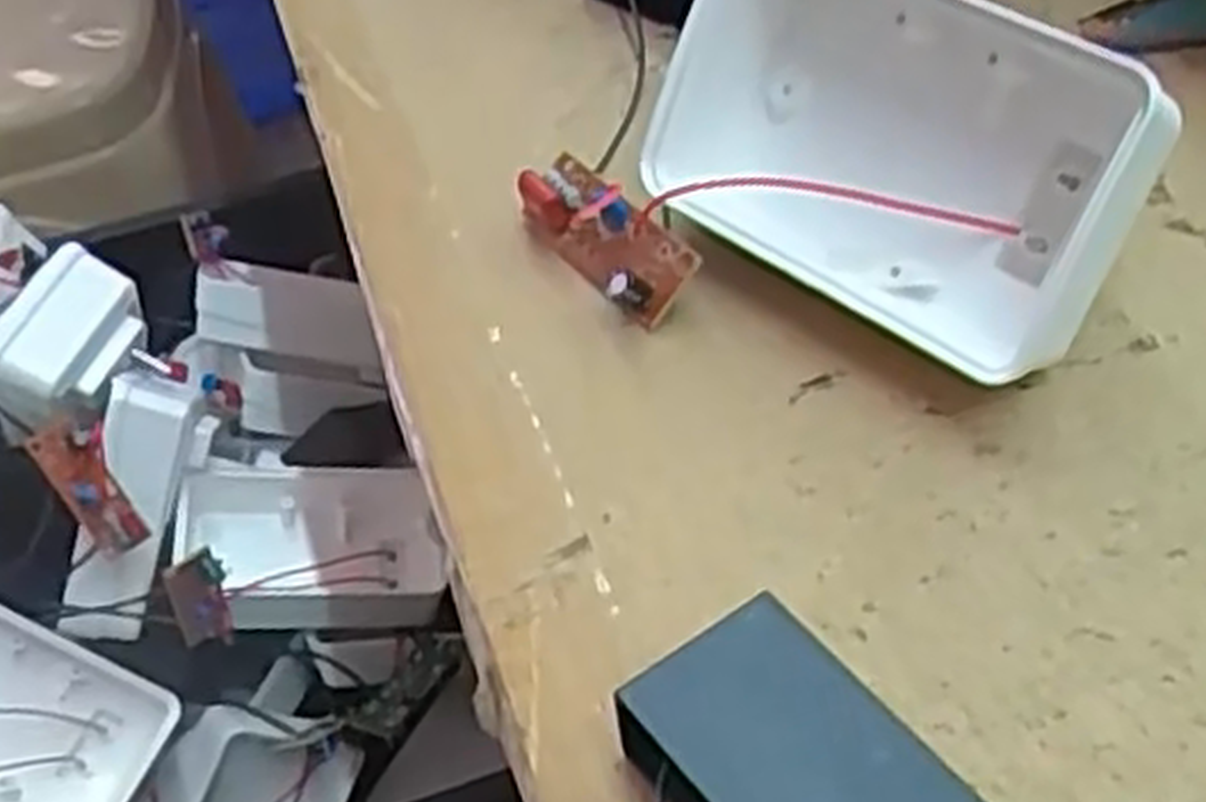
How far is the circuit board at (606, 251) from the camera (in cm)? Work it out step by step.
Opposite edges: (523, 171), (677, 298)
True span ≈ 3.9 cm
Span in the image = sqrt((677 - 523)^2 + (298 - 171)^2) = 200 px
Focal length ≈ 1370 px
Depth = focal length * true span / span in the image = 1370 * 3.9 / 200 = 26.7 cm
